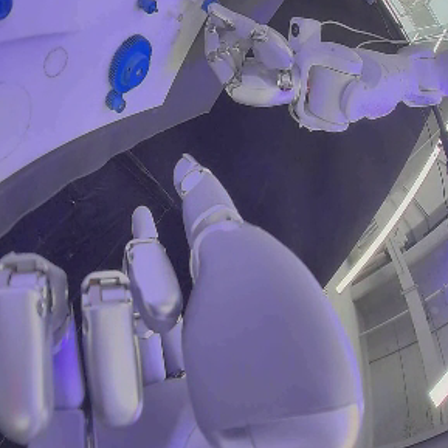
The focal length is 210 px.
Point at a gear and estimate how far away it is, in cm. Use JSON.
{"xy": [130, 59], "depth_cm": 18.5}
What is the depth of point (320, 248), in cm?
111.7
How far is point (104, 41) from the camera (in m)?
0.15
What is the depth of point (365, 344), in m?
2.19
